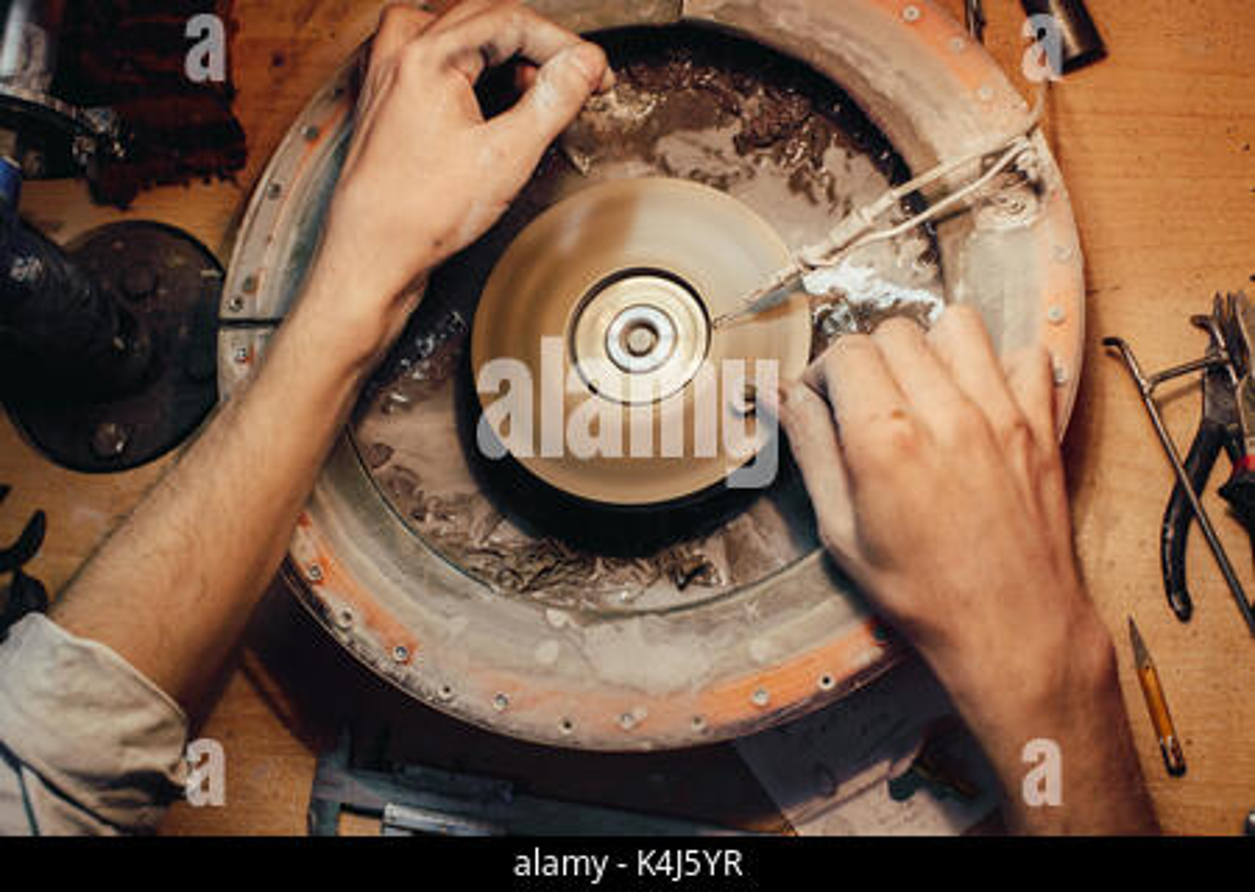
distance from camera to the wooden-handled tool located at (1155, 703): 661 mm
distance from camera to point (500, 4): 627 mm
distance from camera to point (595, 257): 704 mm
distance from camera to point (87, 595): 583 mm
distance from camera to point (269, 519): 605 mm
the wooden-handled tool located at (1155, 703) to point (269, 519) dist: 453 mm
